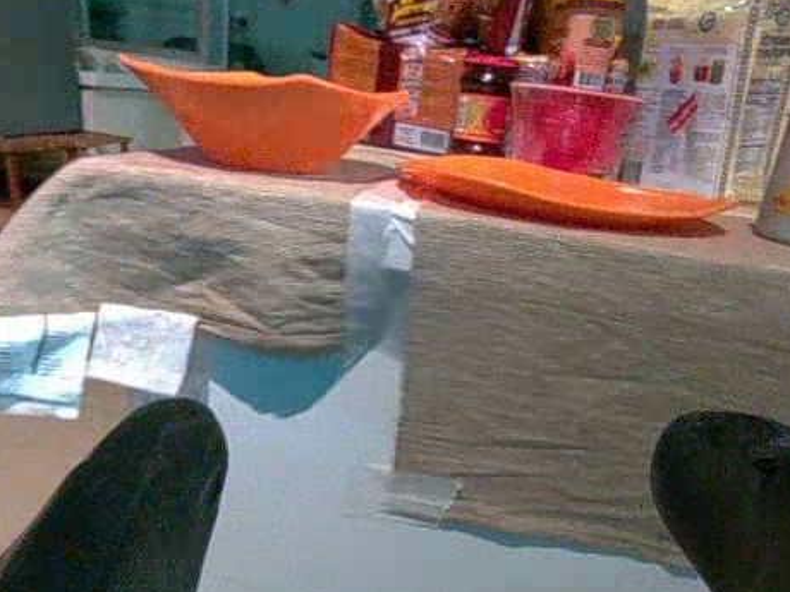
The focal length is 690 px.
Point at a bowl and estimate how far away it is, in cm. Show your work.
Position in the image: (569, 129)
Opposite edges: (512, 119), (620, 137)
Span in the image = √((620 - 512)² + (137 - 119)²) = 109 px
True span ≈ 10.3 cm
Depth = focal length × true span / span in the image = 690 × 10.3 / 109 = 65.2 cm
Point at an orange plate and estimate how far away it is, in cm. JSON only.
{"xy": [526, 193], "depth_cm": 39.6}
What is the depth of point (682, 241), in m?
0.41
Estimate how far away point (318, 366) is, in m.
0.47
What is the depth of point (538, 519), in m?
0.47
